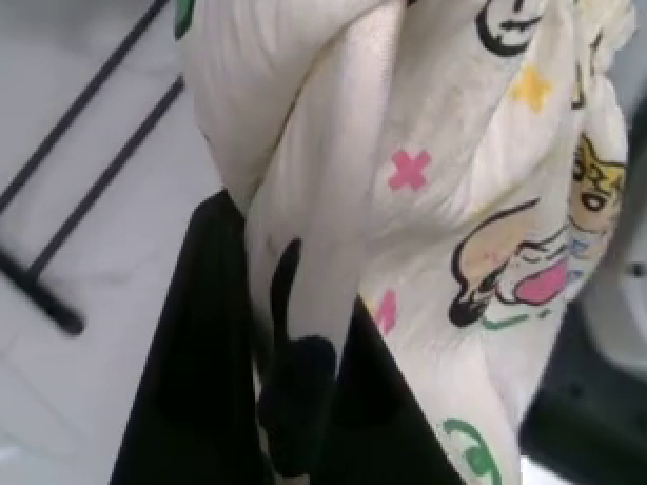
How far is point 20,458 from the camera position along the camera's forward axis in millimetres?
1087

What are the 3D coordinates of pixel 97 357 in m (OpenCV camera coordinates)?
(-0.387, 0.199, 1.125)

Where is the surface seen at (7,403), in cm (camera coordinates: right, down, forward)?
(-54.8, 28.4, 111.0)

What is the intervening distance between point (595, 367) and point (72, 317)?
0.94m

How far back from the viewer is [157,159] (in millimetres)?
1209

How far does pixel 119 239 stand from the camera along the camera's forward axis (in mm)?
1174

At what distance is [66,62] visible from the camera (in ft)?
4.16

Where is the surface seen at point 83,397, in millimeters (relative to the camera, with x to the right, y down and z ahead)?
(-408, 266, 1110)

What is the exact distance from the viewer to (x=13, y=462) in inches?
42.80

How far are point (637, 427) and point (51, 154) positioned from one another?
43.65 inches

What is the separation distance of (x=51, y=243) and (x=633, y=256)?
1.02 metres

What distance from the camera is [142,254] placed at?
116.6cm

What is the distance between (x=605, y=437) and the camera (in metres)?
0.36

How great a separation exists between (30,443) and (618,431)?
1000 millimetres

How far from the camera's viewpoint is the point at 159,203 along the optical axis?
118.8 cm

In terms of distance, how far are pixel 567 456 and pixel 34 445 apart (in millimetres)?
981

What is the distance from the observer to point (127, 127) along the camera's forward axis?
1231 millimetres

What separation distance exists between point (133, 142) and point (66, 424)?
515mm
